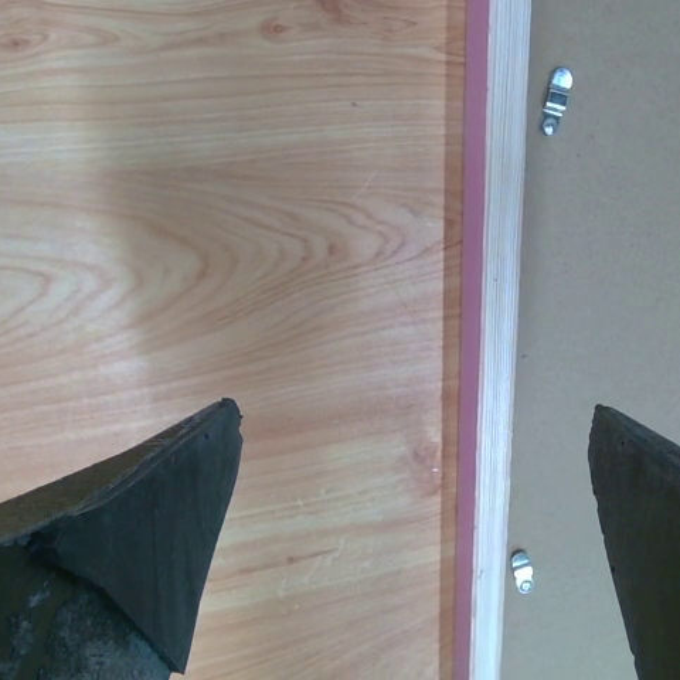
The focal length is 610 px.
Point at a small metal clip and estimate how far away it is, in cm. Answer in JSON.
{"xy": [563, 77], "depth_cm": 22.3}
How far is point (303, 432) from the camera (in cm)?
23.9
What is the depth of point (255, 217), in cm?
21.2
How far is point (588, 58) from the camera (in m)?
0.228
